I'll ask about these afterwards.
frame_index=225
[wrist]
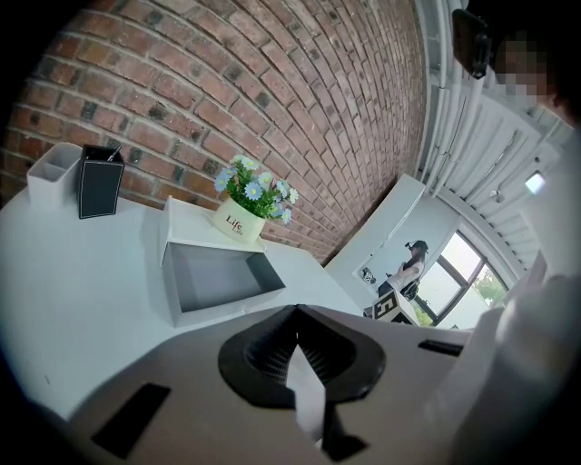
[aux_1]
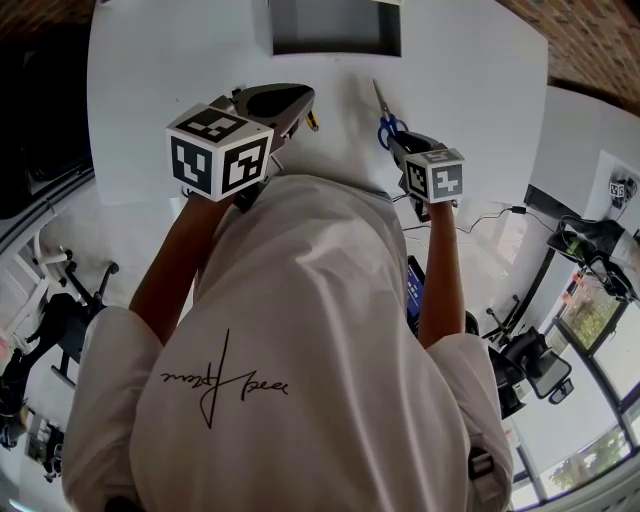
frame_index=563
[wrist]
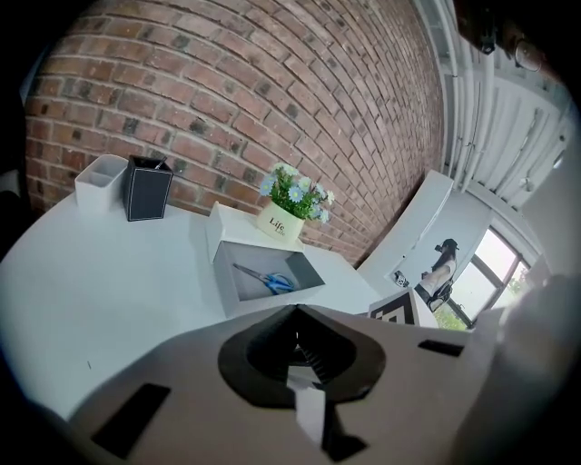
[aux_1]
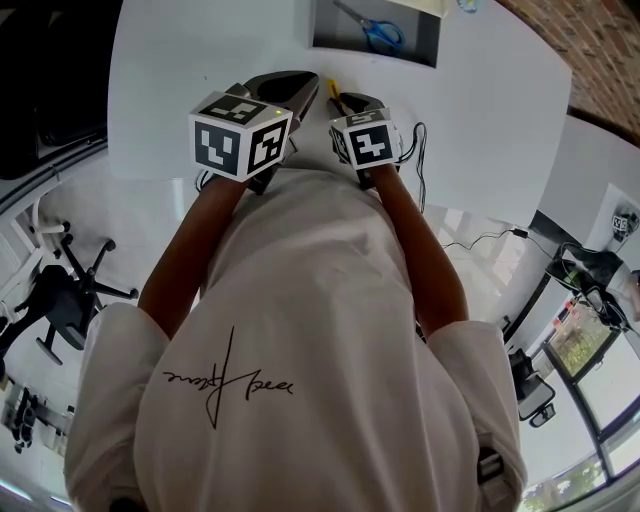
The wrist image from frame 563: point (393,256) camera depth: 108.8 centimetres.
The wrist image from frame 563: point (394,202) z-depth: 99.8 centimetres.
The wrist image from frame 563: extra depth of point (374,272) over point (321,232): 43.5 centimetres.
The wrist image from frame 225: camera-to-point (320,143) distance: 47.5 centimetres.
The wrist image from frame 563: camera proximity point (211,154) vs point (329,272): Point (211,154).
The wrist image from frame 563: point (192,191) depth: 33.2 centimetres.
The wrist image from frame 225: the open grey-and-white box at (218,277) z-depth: 27.1 centimetres.
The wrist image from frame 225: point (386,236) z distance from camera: 113.7 centimetres.
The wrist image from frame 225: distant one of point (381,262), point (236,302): Point (381,262).
